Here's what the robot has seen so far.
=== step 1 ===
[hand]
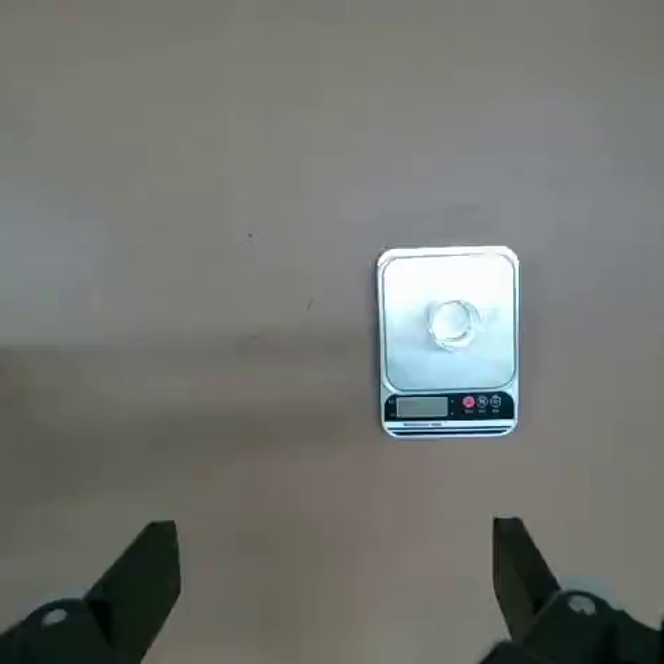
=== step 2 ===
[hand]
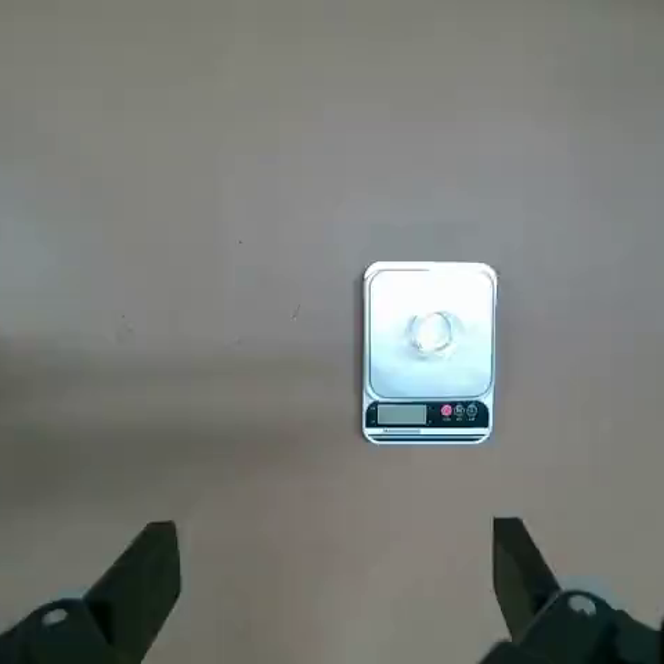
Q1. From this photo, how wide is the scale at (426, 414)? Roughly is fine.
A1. 14 cm

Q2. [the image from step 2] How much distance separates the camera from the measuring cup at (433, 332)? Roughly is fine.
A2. 58 cm

